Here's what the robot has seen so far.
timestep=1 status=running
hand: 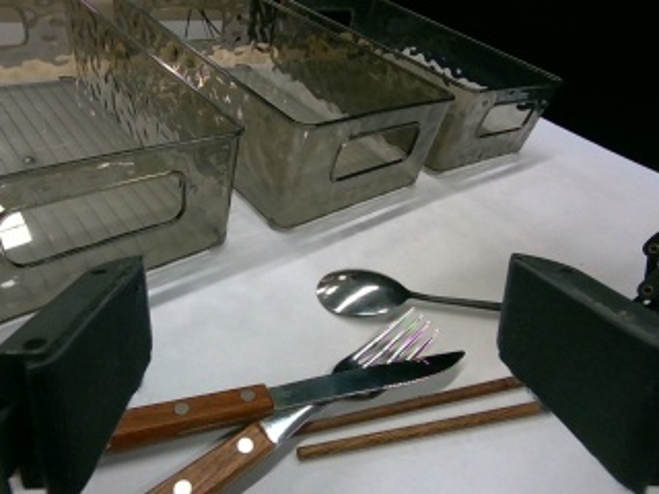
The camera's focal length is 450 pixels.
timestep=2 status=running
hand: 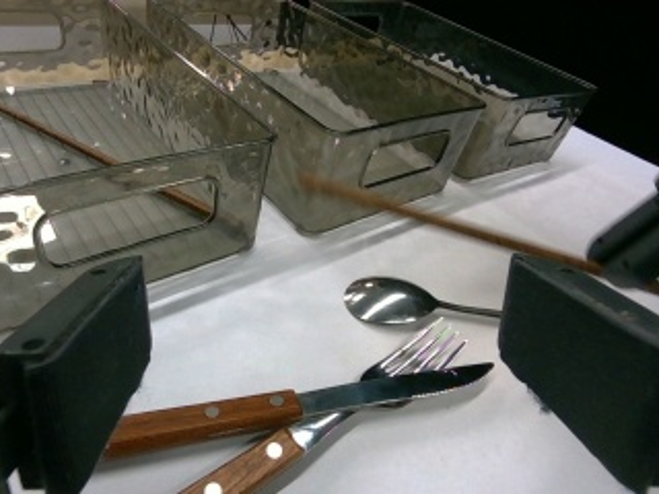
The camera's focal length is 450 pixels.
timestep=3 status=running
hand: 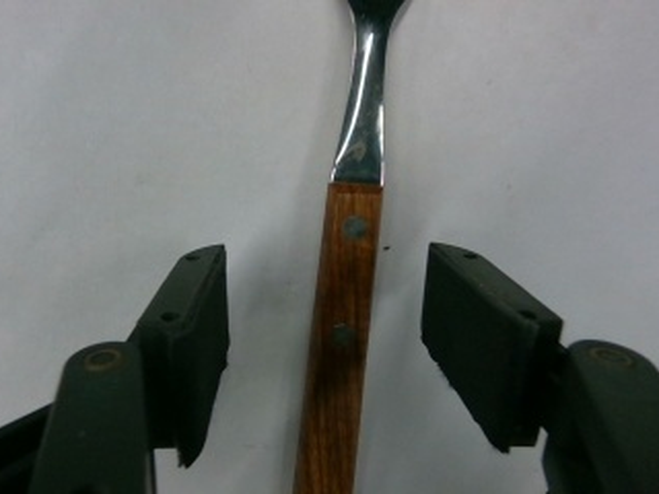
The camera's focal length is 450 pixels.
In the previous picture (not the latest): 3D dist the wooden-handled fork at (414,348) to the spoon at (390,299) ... 3.5 cm
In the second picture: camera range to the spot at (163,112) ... 31.7 cm
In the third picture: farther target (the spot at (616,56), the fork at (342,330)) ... the spot at (616,56)
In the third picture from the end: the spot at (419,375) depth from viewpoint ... 21.5 cm
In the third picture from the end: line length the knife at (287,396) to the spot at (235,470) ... 3.9 cm
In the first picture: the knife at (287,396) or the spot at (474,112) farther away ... the spot at (474,112)
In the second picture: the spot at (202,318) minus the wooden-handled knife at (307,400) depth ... 3.1 cm
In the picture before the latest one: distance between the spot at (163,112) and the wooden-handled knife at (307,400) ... 23.6 cm
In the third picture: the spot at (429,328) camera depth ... 9.9 cm
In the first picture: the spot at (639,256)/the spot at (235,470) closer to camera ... the spot at (235,470)
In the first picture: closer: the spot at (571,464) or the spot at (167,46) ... the spot at (571,464)
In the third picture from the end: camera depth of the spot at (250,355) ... 21.2 cm
